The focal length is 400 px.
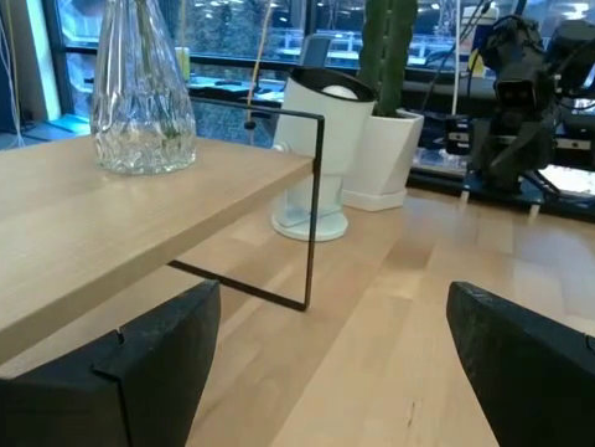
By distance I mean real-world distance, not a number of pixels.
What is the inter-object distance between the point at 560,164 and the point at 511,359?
0.533m

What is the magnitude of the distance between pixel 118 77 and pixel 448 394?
1.045 feet

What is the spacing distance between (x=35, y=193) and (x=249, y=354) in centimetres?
19.7

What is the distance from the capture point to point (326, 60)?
3109 millimetres

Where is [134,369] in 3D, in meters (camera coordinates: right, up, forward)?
(-0.025, -0.023, 0.061)

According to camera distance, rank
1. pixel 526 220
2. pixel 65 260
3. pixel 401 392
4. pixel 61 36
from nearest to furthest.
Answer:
pixel 65 260
pixel 401 392
pixel 526 220
pixel 61 36

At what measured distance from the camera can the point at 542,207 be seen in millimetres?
671

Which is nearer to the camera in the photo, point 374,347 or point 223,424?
point 223,424

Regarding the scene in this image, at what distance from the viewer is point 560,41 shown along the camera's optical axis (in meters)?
0.498

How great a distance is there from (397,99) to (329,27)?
299.6 centimetres

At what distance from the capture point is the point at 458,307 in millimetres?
101

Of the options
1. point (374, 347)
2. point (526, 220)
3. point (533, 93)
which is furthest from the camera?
point (526, 220)

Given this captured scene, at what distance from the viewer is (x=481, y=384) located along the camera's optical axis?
90mm

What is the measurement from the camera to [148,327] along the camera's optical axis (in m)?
0.075

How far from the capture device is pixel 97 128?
253 millimetres

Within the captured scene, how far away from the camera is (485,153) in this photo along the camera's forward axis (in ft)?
1.707

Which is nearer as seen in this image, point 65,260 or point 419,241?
point 65,260

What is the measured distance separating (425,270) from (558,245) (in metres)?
0.229

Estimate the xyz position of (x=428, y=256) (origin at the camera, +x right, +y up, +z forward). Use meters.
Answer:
(0.163, -0.041, 0.506)

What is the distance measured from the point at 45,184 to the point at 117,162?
0.141 ft

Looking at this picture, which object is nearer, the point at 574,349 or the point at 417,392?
the point at 574,349

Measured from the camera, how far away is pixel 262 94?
7.255ft

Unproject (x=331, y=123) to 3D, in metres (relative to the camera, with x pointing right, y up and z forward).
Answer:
(0.036, 0.108, 0.439)
